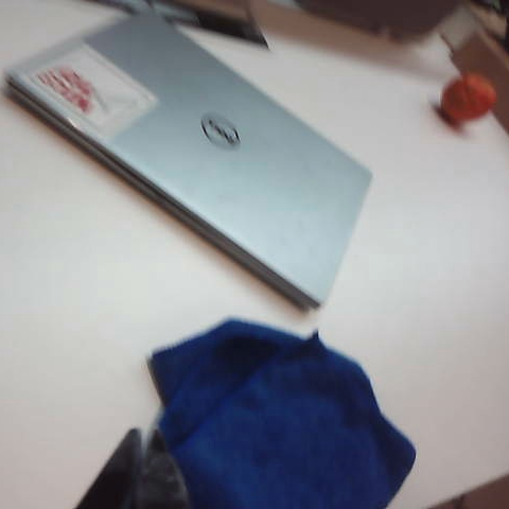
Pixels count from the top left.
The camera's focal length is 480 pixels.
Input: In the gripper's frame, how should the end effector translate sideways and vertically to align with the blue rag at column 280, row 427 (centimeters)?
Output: 6.6 cm right, then 17.2 cm down
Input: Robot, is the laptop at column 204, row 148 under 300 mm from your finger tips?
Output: nope
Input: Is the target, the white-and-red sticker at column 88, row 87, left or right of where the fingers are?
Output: left
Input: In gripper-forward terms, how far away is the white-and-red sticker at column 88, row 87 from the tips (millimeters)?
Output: 372 mm
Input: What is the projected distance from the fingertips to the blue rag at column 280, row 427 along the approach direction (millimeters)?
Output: 157 mm
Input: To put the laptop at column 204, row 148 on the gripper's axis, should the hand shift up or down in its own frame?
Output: down
